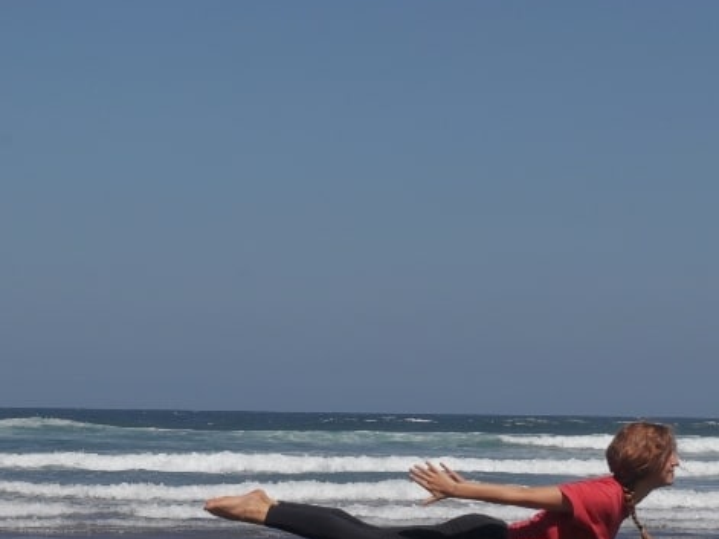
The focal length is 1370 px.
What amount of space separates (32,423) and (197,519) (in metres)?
25.6

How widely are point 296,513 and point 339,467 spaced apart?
1753 cm

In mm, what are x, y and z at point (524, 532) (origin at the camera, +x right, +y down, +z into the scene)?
(918, 1462, 7594)

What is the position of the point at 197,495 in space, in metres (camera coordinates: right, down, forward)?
(-2.00, 2.81, 17.23)

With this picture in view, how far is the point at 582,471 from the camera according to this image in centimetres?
2347

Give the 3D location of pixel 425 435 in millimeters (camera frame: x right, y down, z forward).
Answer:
(1651, 4174, 34333)

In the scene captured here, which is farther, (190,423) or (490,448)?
(190,423)

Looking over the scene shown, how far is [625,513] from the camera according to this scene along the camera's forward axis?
23.9 ft

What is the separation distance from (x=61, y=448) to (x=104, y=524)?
17.3m

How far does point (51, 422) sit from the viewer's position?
127 feet

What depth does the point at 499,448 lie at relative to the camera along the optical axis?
101ft

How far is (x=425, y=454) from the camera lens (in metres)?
28.1

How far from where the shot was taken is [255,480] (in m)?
21.5

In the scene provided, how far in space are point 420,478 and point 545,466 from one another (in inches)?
736

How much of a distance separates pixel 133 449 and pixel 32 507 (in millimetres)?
15316

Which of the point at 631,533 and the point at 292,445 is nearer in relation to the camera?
the point at 631,533

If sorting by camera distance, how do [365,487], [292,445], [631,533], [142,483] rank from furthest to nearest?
[292,445], [142,483], [365,487], [631,533]

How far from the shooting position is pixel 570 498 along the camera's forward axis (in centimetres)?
719

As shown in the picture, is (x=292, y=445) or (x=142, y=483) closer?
(x=142, y=483)

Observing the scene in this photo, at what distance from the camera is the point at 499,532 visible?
7.62 metres

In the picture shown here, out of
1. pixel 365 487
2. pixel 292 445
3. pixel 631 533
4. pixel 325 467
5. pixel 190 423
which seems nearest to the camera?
pixel 631 533

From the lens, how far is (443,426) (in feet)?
170

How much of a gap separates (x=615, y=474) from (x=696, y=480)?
50.2ft
